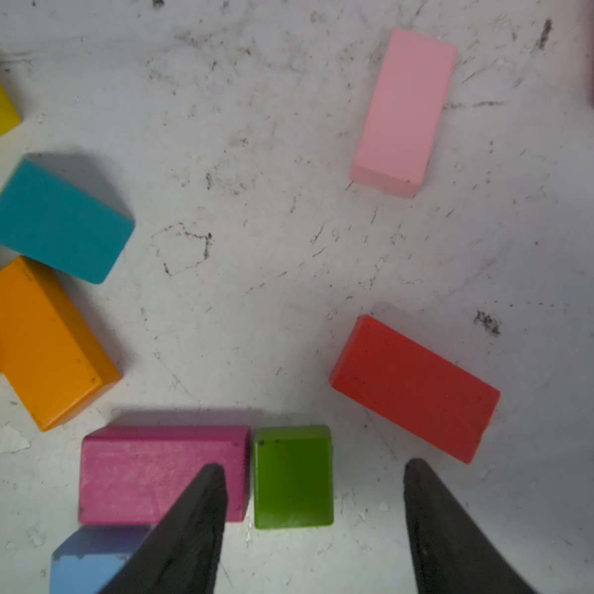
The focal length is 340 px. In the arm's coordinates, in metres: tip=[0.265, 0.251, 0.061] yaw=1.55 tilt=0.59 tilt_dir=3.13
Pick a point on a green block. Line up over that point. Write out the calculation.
Green block: at (292, 450)
Where the gripper would land: (308, 442)
Error right in the image ≈ -0.006 m
Error up in the image ≈ -0.002 m
Image right, in the arm's axes = (cos(yaw), sin(yaw)) = (cos(1.55), sin(1.55)) = (0.021, 1.000)
Image up, in the arm's axes = (-sin(yaw), cos(yaw)) = (-1.000, 0.021)
Move = error right · image right + error up · image up = -0.006 · (0.021, 1.000) + (-0.002) · (-1.000, 0.021) = (0.002, -0.006) m
Goal = tip + move = (0.265, 0.251) + (0.002, -0.006) = (0.267, 0.245) m
Length of the move = √(0.002² + (-0.006)²) = 0.006 m
Lined up already (within 0.02 m)? 0.006 < 0.02, so yes
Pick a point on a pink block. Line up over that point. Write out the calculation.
Pink block: at (401, 124)
Where the gripper would land: (308, 442)
Error right in the image ≈ 0.039 m
Error up in the image ≈ 0.117 m
Image right, in the arm's axes = (cos(yaw), sin(yaw)) = (cos(1.55), sin(1.55)) = (0.021, 1.000)
Image up, in the arm's axes = (-sin(yaw), cos(yaw)) = (-1.000, 0.021)
Move = error right · image right + error up · image up = 0.039 · (0.021, 1.000) + 0.117 · (-1.000, 0.021) = (-0.116, 0.041) m
Goal = tip + move = (0.265, 0.251) + (-0.116, 0.041) = (0.149, 0.292) m
Length of the move = √((-0.116)² + 0.041²) = 0.123 m
Lined up already (within 0.02 m)? 0.123 ≥ 0.02, so no
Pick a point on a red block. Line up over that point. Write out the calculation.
Red block: at (394, 376)
Where the gripper would land: (308, 442)
Error right in the image ≈ 0.034 m
Error up in the image ≈ 0.023 m
Image right, in the arm's axes = (cos(yaw), sin(yaw)) = (cos(1.55), sin(1.55)) = (0.021, 1.000)
Image up, in the arm's axes = (-sin(yaw), cos(yaw)) = (-1.000, 0.021)
Move = error right · image right + error up · image up = 0.034 · (0.021, 1.000) + 0.023 · (-1.000, 0.021) = (-0.022, 0.034) m
Goal = tip + move = (0.265, 0.251) + (-0.022, 0.034) = (0.243, 0.285) m
Length of the move = √((-0.022)² + 0.034²) = 0.040 m
Lined up already (within 0.02 m)? 0.040 ≥ 0.02, so no
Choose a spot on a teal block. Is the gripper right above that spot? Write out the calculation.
Teal block: at (45, 219)
Where the gripper would land: (308, 442)
Error right in the image ≈ -0.098 m
Error up in the image ≈ 0.077 m
Image right, in the arm's axes = (cos(yaw), sin(yaw)) = (cos(1.55), sin(1.55)) = (0.021, 1.000)
Image up, in the arm's axes = (-sin(yaw), cos(yaw)) = (-1.000, 0.021)
Move = error right · image right + error up · image up = -0.098 · (0.021, 1.000) + 0.077 · (-1.000, 0.021) = (-0.079, -0.096) m
Goal = tip + move = (0.265, 0.251) + (-0.079, -0.096) = (0.186, 0.155) m
Length of the move = √((-0.079)² + (-0.096)²) = 0.124 m
Lined up (within 0.02 m)? 0.124 ≥ 0.02, so no
